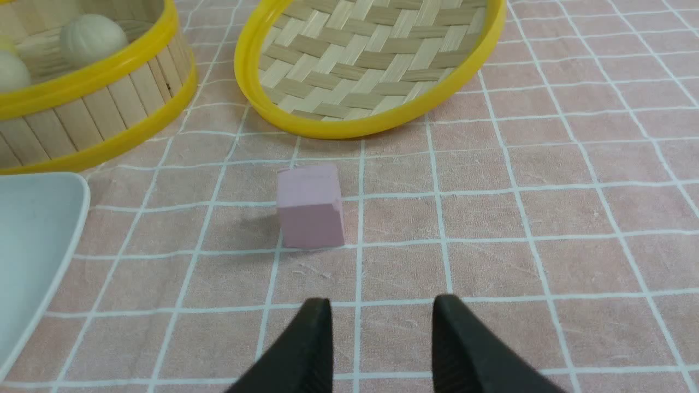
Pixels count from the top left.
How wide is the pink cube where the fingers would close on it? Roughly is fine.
0.03 m.
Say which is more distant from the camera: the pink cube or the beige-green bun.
The beige-green bun.
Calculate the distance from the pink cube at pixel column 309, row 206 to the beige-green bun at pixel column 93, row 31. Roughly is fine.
0.26 m.
